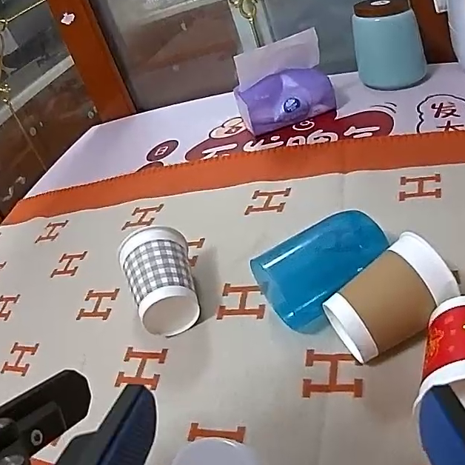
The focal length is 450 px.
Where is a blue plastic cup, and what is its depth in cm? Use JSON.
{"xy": [320, 269], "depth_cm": 34.6}
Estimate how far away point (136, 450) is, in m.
0.10
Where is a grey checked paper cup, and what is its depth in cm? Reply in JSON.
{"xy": [161, 280], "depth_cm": 37.5}
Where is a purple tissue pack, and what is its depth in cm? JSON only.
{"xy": [283, 98], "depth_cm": 61.8}
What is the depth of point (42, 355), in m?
0.43
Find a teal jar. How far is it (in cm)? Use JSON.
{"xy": [390, 47], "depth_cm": 60.9}
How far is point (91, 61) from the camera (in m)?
0.81
